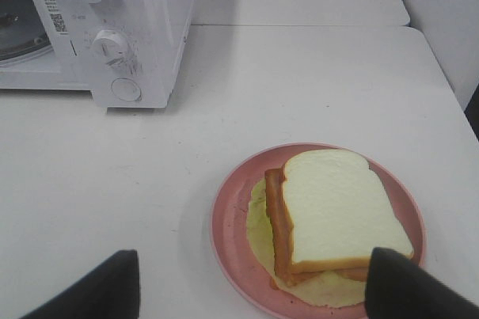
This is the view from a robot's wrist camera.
[request] Looking at the image, how far left or right of the fingertips is the sandwich @ (336, 214) (cm)? A rough figure will do.
[reply] Right 8 cm.
[request] Check whether the round pink plate @ (230, 238) sits less than 50 cm away from the jaw tips. (Y/N)
[reply] Y.
[request] How far into the scene is the sandwich @ (336, 214), counting from the camera (cm)? A rough figure will do.
[reply] 37 cm.
